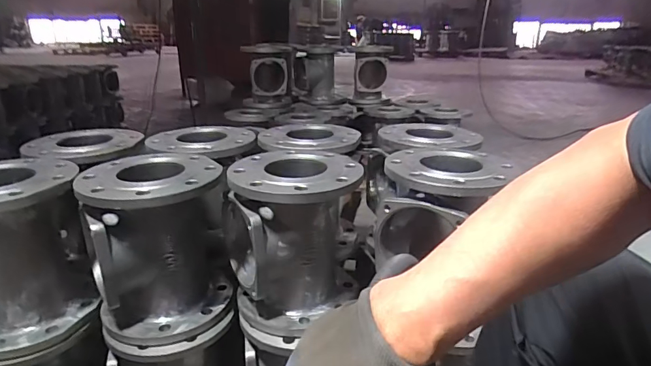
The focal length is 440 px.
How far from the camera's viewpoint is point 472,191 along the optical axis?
0.635m

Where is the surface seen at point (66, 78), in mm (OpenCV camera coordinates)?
(-1469, -594, 2465)

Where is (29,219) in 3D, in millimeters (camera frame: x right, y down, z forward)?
(-440, 54, 647)

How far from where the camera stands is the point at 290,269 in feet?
2.246

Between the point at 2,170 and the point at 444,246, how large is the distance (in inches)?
28.15

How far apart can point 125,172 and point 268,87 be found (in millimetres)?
1397

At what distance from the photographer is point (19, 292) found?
656 mm

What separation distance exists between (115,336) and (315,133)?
20.76 inches

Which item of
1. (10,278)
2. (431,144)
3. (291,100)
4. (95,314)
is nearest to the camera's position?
(10,278)

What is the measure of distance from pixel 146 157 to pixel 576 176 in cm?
67.1

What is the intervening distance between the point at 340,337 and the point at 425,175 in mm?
410

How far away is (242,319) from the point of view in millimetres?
736

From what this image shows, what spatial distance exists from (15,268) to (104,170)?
188 millimetres

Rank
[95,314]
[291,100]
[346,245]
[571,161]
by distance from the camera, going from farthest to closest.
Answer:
[291,100]
[346,245]
[95,314]
[571,161]

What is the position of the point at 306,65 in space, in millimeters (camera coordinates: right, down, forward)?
(-87, -551, 2033)

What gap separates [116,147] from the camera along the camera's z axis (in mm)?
837

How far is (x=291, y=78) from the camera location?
2.041 m

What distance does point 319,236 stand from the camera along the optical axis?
0.699 meters

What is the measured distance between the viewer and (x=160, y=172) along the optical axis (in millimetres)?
686

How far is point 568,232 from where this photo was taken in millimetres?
297

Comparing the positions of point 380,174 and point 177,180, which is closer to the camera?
point 177,180

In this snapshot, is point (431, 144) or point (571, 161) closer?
point (571, 161)

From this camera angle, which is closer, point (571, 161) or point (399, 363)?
point (399, 363)
